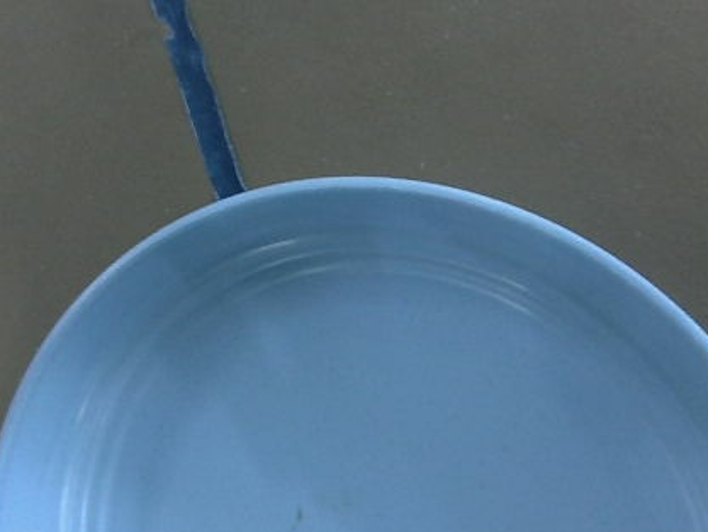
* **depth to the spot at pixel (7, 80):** 23.6 centimetres
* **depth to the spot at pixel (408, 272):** 19.3 centimetres
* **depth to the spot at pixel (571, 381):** 18.4 centimetres
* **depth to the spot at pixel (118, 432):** 21.7 centimetres
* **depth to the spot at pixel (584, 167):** 18.8 centimetres
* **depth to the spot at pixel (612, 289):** 16.6 centimetres
